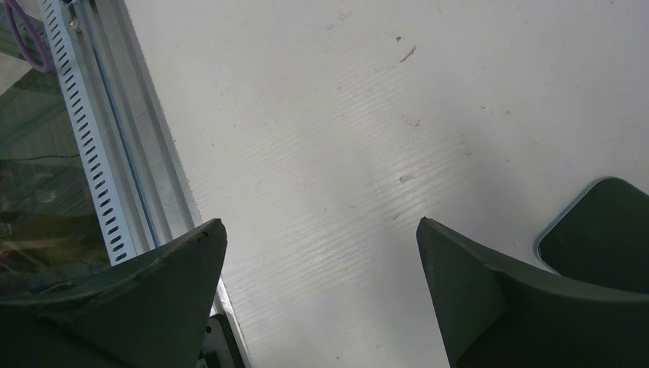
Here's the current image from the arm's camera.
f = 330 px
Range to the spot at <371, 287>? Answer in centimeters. Roughly 26.6 cm from the viewpoint.
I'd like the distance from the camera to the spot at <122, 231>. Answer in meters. The camera is 0.354 m from the spot at <122, 231>.
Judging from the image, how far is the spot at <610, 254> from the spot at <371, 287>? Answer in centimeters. Roughly 16.1 cm.
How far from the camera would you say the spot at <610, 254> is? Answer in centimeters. 21.1 cm, roughly.
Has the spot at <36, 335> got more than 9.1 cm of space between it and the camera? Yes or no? No.
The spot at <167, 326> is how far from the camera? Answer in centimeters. I'd estimate 9.4 cm.
